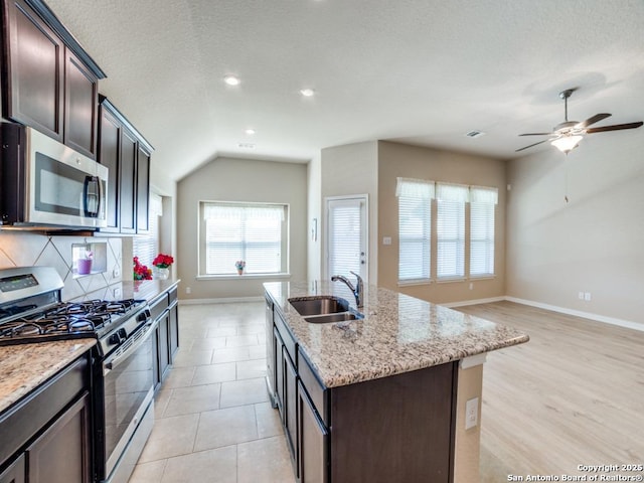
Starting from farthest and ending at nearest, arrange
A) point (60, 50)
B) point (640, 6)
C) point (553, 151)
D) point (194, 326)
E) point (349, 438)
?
point (553, 151) → point (194, 326) → point (640, 6) → point (60, 50) → point (349, 438)

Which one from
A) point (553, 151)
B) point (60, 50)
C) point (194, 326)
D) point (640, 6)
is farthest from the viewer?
point (553, 151)

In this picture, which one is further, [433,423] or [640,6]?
[640,6]

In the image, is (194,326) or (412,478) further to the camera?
(194,326)

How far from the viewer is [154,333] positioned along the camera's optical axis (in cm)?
220

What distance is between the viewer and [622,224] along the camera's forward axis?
13.8ft

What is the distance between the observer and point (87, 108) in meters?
1.69

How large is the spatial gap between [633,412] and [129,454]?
3.46 m

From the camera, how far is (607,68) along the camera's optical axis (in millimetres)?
2619

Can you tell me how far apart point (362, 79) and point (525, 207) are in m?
4.57

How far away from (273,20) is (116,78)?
1.26 meters

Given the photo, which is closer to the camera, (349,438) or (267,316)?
(349,438)

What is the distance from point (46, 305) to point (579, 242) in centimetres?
667

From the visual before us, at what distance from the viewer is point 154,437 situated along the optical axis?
1.91 meters

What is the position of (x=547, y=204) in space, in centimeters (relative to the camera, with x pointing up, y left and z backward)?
(66, -408, -513)

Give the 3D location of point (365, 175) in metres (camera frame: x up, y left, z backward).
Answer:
(1.09, -0.72, -4.69)

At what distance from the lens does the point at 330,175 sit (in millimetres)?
4902

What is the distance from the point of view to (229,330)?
4023 mm

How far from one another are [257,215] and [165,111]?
9.92ft

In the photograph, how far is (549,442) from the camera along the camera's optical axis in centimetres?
185

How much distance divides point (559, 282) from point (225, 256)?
6.17 m

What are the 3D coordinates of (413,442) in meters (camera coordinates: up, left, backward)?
(-0.82, -0.37, -1.16)

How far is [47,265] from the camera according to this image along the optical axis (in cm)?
187
